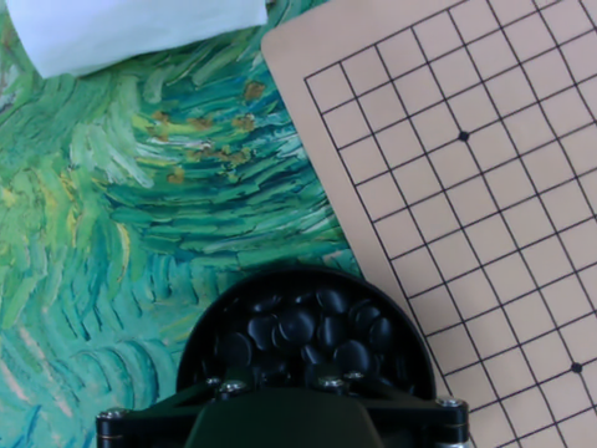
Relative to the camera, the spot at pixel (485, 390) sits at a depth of 31.8cm.
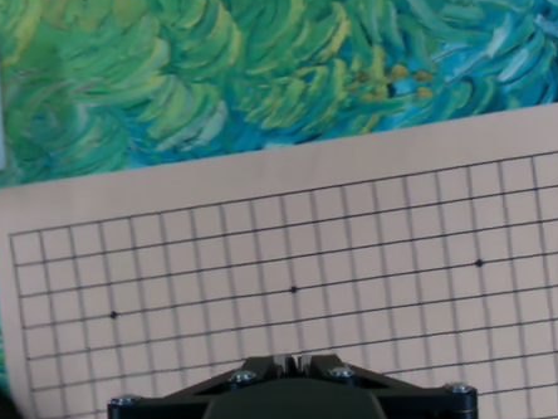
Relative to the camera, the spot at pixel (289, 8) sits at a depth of 41.4cm.
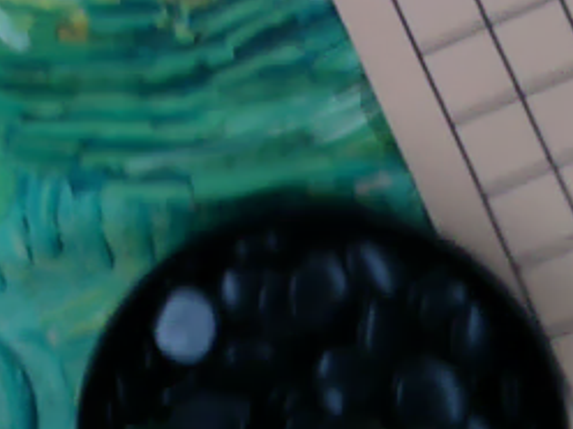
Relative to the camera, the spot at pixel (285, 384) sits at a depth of 28.9cm.
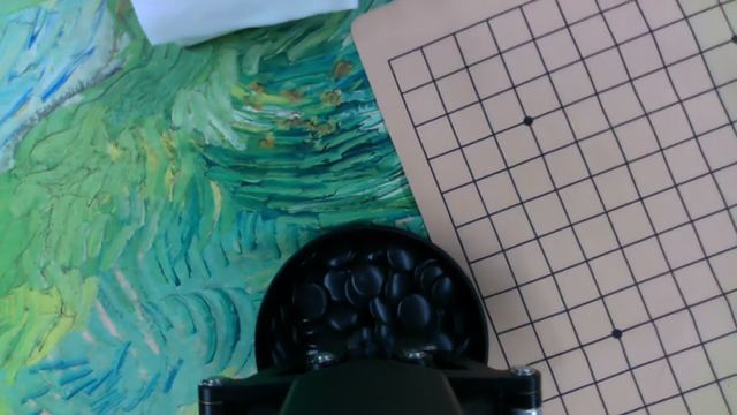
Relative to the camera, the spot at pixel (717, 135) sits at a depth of 32.4cm.
